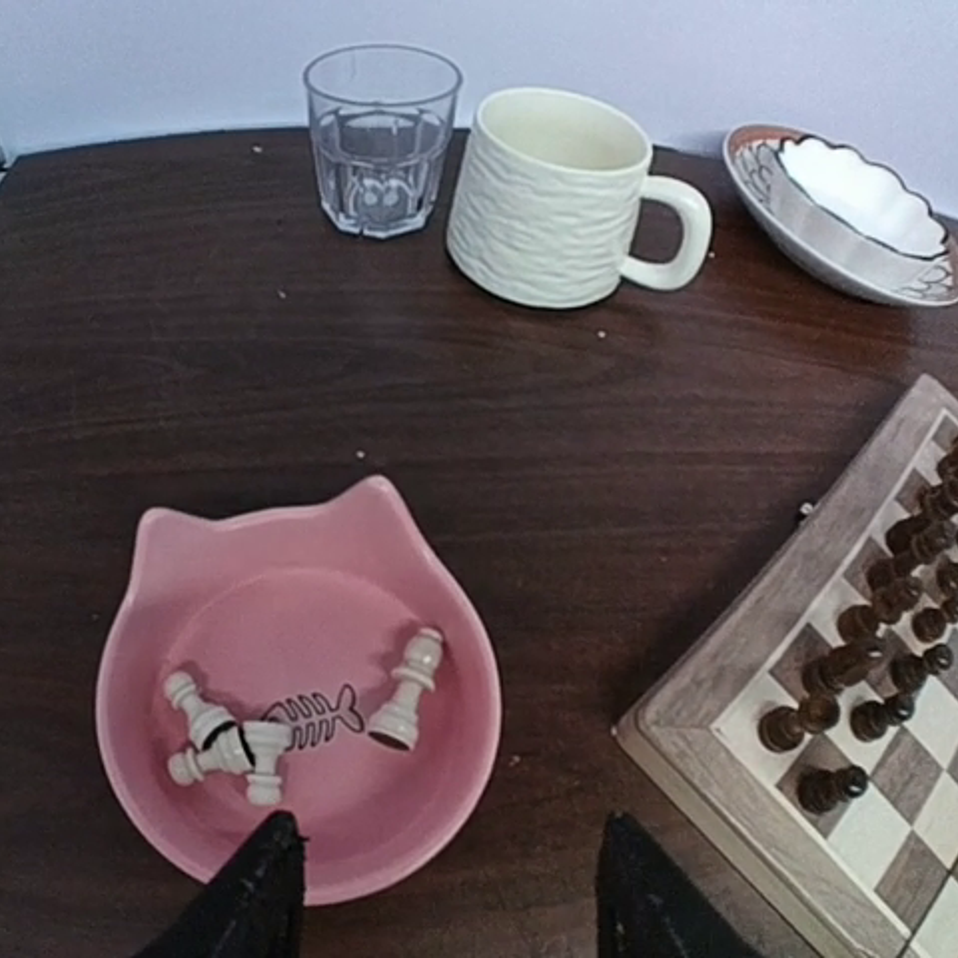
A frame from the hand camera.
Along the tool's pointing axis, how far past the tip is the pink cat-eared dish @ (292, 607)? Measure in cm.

13.6 cm

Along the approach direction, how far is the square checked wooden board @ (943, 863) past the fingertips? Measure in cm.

4.8 cm

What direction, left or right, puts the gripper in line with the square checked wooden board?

right

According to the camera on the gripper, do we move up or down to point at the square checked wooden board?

down

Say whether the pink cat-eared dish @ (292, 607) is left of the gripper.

yes

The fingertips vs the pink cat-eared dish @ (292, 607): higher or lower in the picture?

lower

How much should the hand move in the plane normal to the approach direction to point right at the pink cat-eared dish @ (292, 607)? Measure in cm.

5.8 cm to the left / 4.7 cm down

